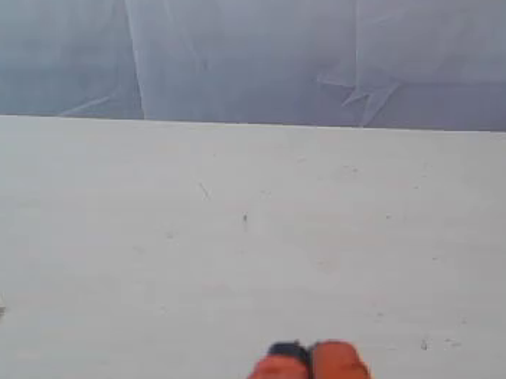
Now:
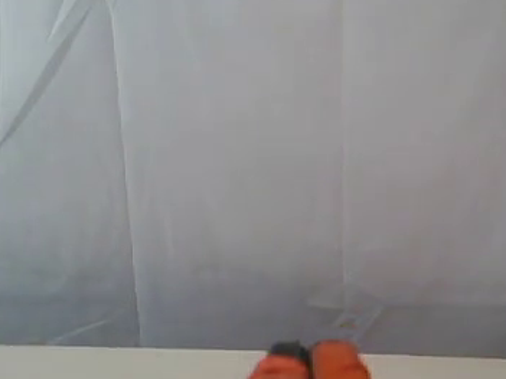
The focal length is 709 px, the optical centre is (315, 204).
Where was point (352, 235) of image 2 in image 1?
[366, 3]
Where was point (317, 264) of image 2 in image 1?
[328, 36]
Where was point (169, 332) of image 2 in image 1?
[173, 109]
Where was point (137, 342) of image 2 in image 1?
[141, 119]
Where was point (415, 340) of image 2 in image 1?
[429, 118]
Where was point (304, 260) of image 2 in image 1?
[314, 31]
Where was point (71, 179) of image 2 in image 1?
out of view
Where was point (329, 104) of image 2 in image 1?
out of view
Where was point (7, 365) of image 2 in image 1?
[7, 133]
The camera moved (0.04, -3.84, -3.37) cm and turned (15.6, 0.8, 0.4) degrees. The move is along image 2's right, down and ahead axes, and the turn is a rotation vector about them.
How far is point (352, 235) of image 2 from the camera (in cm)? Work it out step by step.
Match in image 1: (366, 3)
Lens distortion: small
Corrected for the turn = (366, 3) rotated by (-15.6, -0.8, -0.4) degrees = (354, 201)
Disparity in y = 201 - 235 = -34 px
Pixels from centre = 201 - 204 = -3 px
Depth = (focal length * move down - pixels from centre * move ahead) / disparity = (709 * (-3.84) - (-3) * (-3.37)) / (-34) = (-2722.56 - 10.11) / (-34) = -2732.67 / (-34) = 80.4 cm
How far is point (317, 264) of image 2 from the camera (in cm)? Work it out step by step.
Match in image 1: (328, 36)
Lens distortion: small
Corrected for the turn = (328, 36) rotated by (-15.6, -0.8, -0.4) degrees = (317, 232)
Disparity in y = 232 - 264 = -32 px
Pixels from centre = 232 - 204 = 28 px
Depth = (focal length * move down - pixels from centre * move ahead) / disparity = (709 * (-3.84) - 28 * (-3.37)) / (-32) = (-2722.56 - (-94.36)) / (-32) = -2628.2 / (-32) = 82.1 cm
